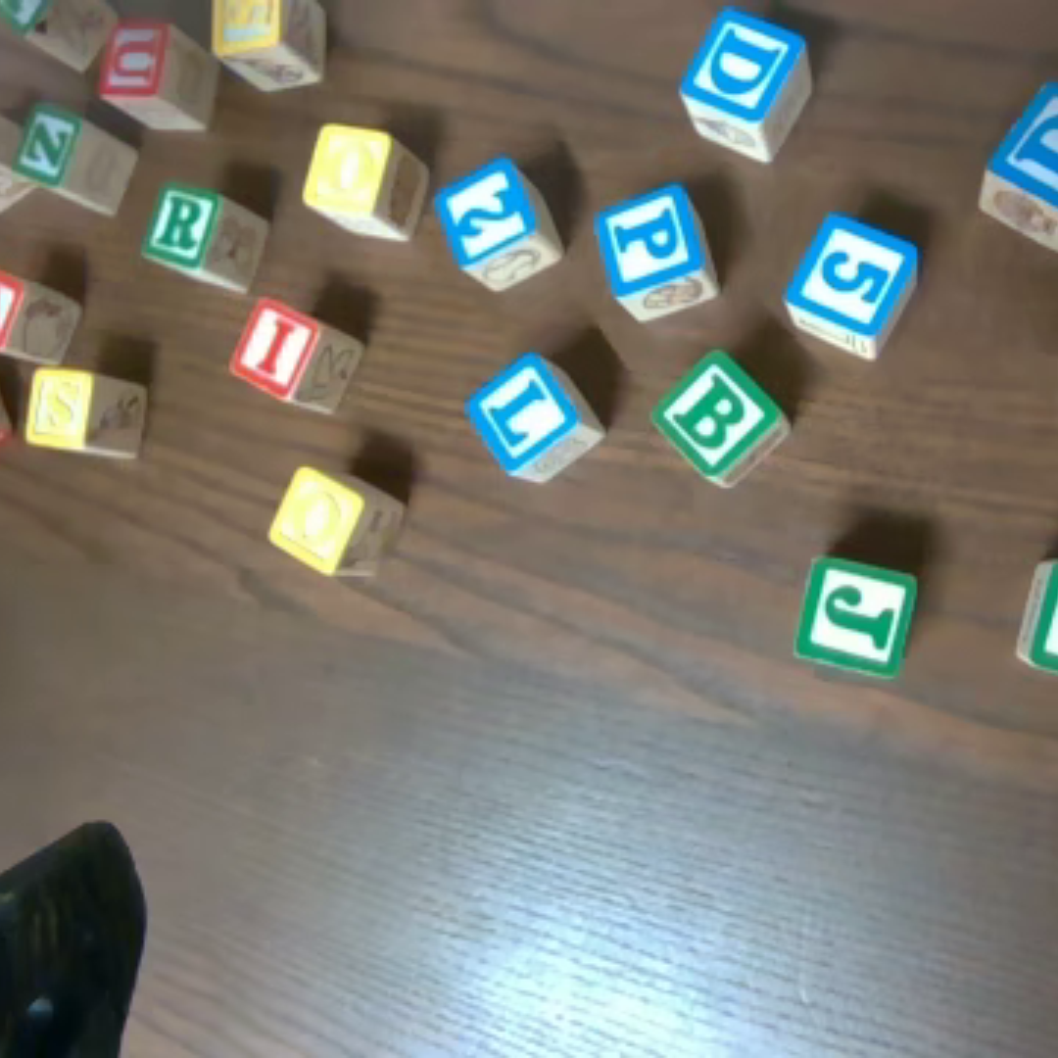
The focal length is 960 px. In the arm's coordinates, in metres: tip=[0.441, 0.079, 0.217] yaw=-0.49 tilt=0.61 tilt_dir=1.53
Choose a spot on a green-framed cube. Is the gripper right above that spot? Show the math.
Green-framed cube: pixel (856, 601)
Where the gripper would land: (796, 709)
Offset right in the image ≈ 0.021 m
Offset up in the image ≈ 0.034 m
Image right, in the arm's axes = (cos(yaw), sin(yaw)) = (cos(-0.49), sin(-0.49)) = (0.882, -0.471)
Image up, in the arm's axes = (-sin(yaw), cos(yaw)) = (0.471, 0.882)
Move = offset right × image right + offset up × image up = 0.021 × (0.882, -0.471) + 0.034 × (0.471, 0.882) = (0.035, 0.020) m
New position = tip + move = (0.441, 0.079) + (0.035, 0.020) = (0.476, 0.099) m
Distance to move = √(0.035² + 0.020²) = 0.040 m
Lined up (within 0.02 m)? 0.040 ≥ 0.02, so no
